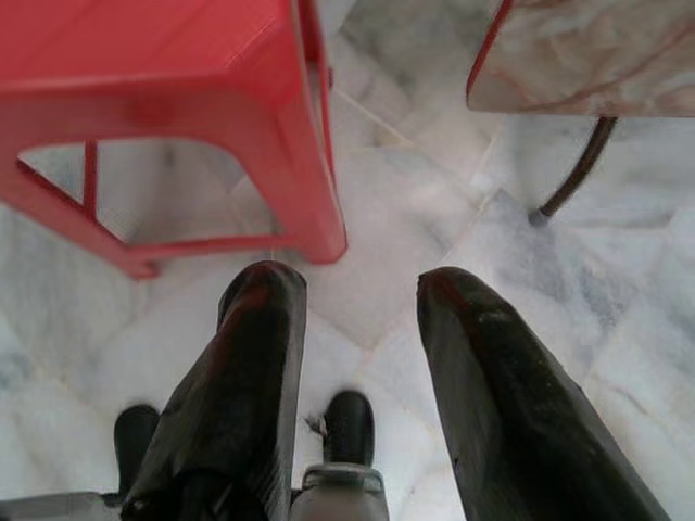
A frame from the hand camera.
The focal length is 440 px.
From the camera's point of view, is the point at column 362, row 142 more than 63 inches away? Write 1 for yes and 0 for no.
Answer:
0
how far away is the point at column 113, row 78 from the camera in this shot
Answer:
9.3 inches
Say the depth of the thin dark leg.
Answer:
23.3 inches
